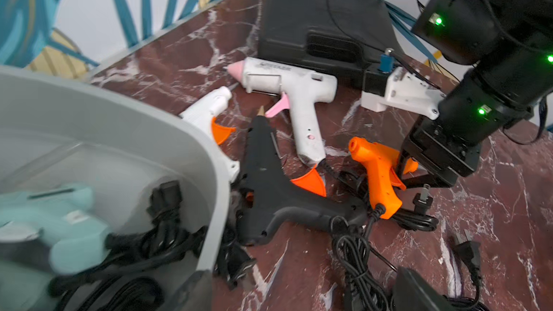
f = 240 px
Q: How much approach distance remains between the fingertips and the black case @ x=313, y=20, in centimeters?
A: Close to 37.1 centimeters.
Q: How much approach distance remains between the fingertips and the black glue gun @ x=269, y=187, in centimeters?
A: Close to 15.2 centimeters.
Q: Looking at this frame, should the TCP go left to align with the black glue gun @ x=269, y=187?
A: Yep
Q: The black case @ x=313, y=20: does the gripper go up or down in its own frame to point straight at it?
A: In the end effector's frame, pointing straight at the black case @ x=313, y=20 requires the gripper to move up.
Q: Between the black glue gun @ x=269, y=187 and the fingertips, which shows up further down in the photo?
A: The fingertips are further down in the photo.
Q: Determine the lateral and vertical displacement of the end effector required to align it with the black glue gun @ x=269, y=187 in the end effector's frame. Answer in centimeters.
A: Move the gripper 3.7 centimeters left and 7.4 centimeters down.
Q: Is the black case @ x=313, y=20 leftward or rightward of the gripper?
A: Right for the black case @ x=313, y=20.
